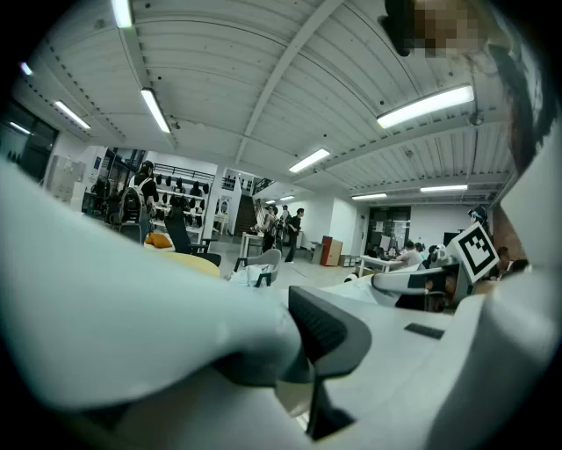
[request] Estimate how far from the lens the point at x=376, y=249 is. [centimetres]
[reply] 238 centimeters
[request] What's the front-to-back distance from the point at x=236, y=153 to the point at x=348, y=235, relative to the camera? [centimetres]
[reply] 132 centimeters
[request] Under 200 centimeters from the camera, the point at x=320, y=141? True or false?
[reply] false
